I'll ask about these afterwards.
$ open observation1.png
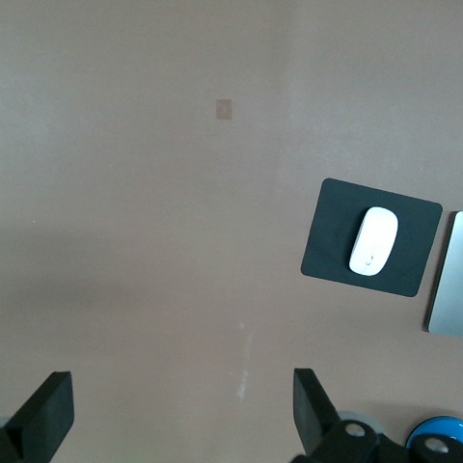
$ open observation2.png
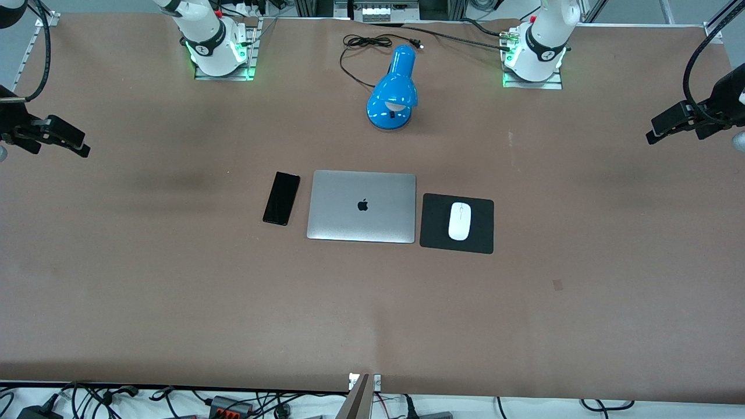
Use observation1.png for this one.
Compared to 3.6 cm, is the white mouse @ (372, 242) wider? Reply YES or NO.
YES
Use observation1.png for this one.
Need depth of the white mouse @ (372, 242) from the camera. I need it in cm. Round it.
59 cm
